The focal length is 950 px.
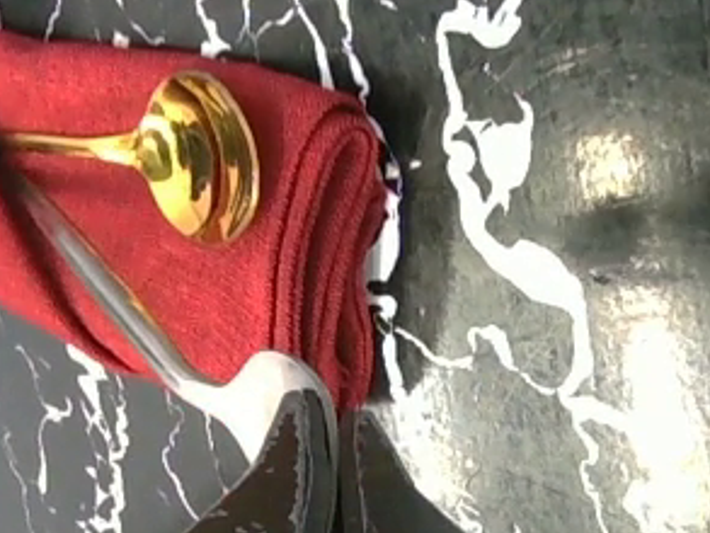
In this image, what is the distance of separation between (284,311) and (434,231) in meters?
0.040

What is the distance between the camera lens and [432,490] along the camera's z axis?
0.242 meters

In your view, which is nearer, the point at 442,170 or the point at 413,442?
the point at 442,170

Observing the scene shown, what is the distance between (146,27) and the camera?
10.42 inches

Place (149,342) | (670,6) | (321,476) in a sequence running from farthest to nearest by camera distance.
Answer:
(149,342) > (670,6) > (321,476)

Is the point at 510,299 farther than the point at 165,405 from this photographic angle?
No

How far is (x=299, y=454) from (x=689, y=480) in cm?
11.6

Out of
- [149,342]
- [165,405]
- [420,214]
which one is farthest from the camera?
[165,405]

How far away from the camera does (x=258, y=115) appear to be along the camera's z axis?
21.6 cm

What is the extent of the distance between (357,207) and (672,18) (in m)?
0.077

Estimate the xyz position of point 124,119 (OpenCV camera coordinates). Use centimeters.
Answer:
(-6.2, -4.0, 25.9)

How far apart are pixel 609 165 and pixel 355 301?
66mm

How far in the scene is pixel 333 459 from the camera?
0.119m

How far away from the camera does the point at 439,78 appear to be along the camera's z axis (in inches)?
8.41

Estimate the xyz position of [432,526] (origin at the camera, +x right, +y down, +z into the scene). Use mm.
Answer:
(8, 26, 94)

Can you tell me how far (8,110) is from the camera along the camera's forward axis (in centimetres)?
28.2

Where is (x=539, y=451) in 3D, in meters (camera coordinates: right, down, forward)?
(0.043, 0.043, 0.221)

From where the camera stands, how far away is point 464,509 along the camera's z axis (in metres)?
0.238

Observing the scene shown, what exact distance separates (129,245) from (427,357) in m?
0.089

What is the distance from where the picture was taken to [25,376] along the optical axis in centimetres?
34.4

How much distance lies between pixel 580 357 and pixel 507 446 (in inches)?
1.24

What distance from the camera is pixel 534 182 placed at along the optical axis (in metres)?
0.206

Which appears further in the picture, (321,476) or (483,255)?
(483,255)
